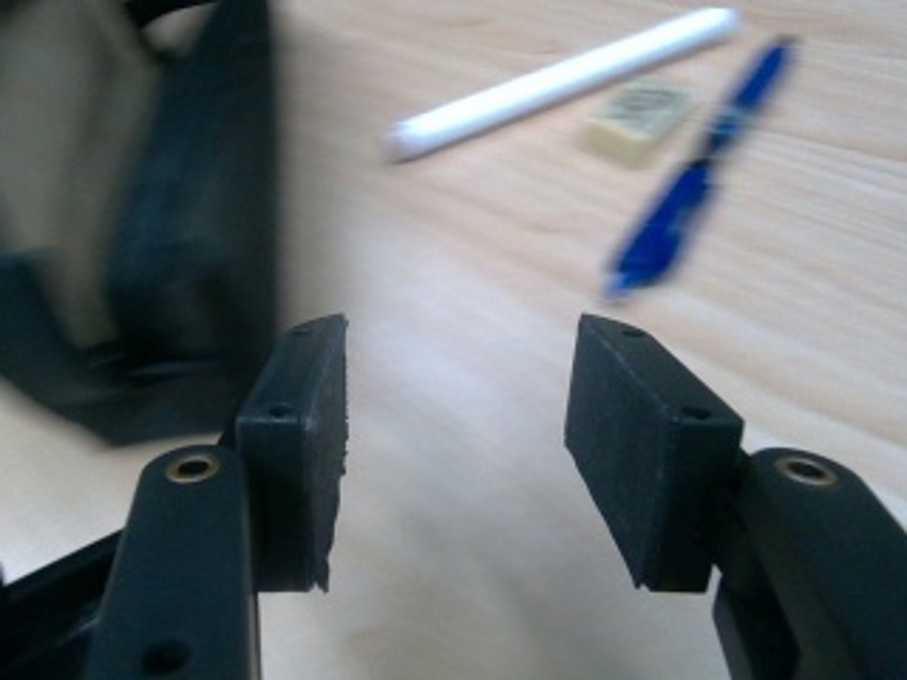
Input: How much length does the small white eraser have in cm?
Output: 3.6 cm.
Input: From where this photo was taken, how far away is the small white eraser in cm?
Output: Looks like 20.5 cm.
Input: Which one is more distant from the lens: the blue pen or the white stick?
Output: Looks like the white stick.
